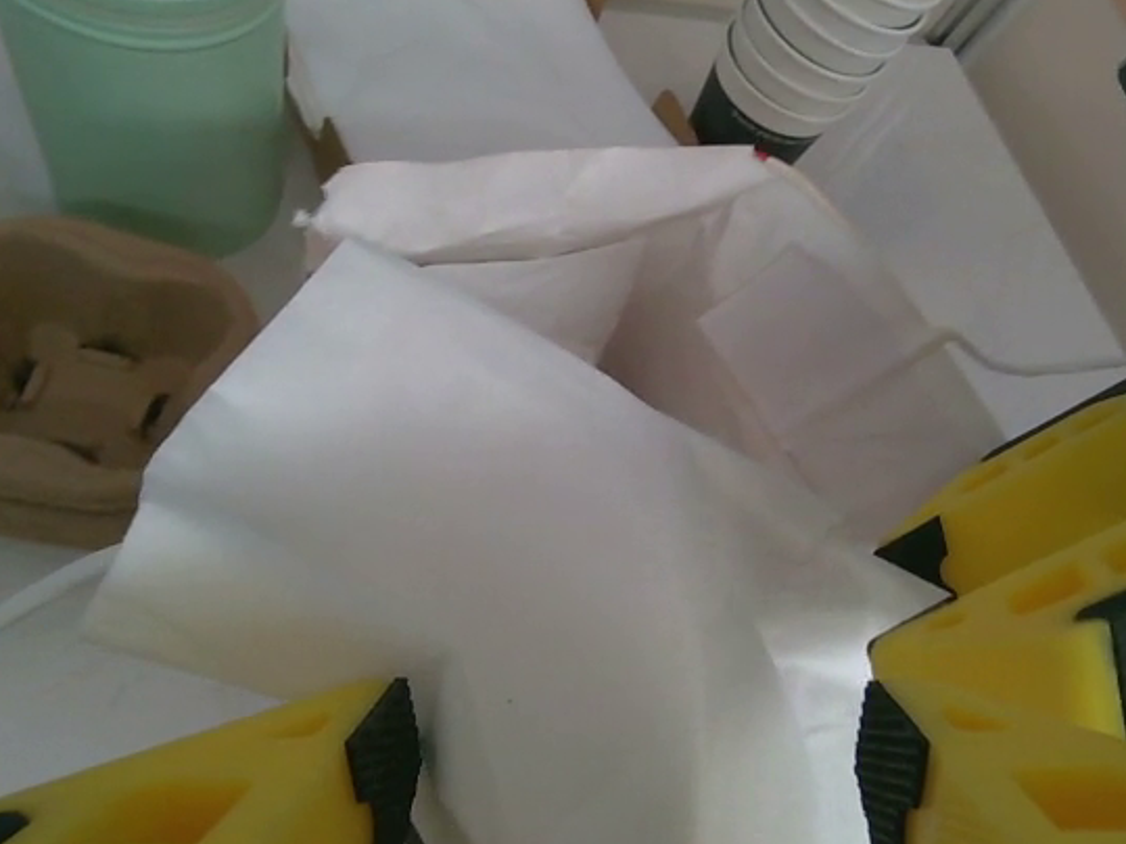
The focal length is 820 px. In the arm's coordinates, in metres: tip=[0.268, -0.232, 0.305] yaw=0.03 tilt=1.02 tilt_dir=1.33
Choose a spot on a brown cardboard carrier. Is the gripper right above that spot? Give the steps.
Brown cardboard carrier: at (78, 377)
Where the gripper would land: (593, 737)
Gap right in the image ~ -0.132 m
Gap up in the image ~ 0.152 m
Image right, in the arm's axes = (cos(yaw), sin(yaw)) = (cos(0.03), sin(0.03)) = (1.000, 0.030)
Image up, in the arm's axes = (-sin(yaw), cos(yaw)) = (-0.030, 1.000)
Move = gap right * image right + gap up * image up = -0.132 * (1.000, 0.030) + 0.152 * (-0.030, 1.000) = (-0.137, 0.148) m
Target = tip + move = (0.268, -0.232) + (-0.137, 0.148) = (0.131, -0.084) m
Distance to move = sqrt((-0.137)**2 + 0.148**2) = 0.202 m
Lined up (within 0.02 m)? 0.202 >= 0.02, so no
